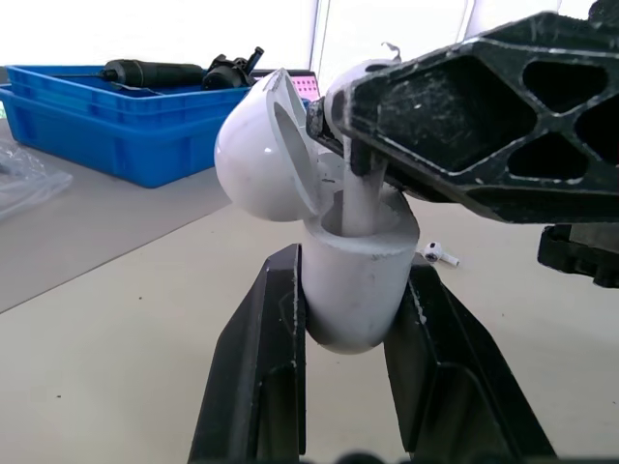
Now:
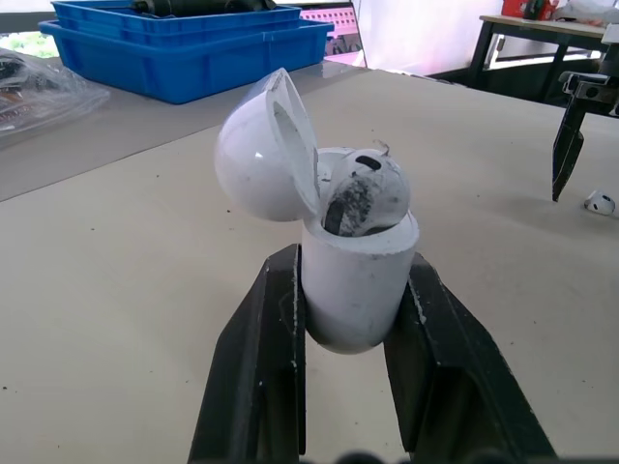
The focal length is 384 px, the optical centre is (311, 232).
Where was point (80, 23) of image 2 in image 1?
[39, 92]
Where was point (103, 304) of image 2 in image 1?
out of view
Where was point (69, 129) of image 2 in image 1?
[20, 222]
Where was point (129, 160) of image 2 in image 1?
[101, 272]
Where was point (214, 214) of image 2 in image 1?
hidden
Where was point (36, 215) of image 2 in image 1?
out of view
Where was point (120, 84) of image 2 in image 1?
[82, 160]
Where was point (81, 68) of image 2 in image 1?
[35, 138]
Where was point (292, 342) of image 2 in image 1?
on the gripper
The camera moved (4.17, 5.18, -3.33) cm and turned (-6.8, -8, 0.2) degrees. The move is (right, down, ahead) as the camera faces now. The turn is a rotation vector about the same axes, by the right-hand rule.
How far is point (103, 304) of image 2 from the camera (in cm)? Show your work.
In image 1: out of view, so can't triangulate
Depth ~ 17.1 cm
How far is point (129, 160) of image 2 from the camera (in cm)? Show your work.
In image 1: (101, 272)
Lens distortion: small
Corrected for the turn = (101, 272) rotated by (6.8, 8, -0.2) degrees = (167, 226)
Disparity in y = 226 - 160 = 66 px
Pixels from centre = 226 - 232 = -6 px
Depth = (focal length * move down - pixels from centre * move ahead) / disparity = (384 * 5.18 - (-6) * (-3.33)) / 66 = (1989.12 - 19.98) / 66 = 1969.14 / 66 = 29.8 cm
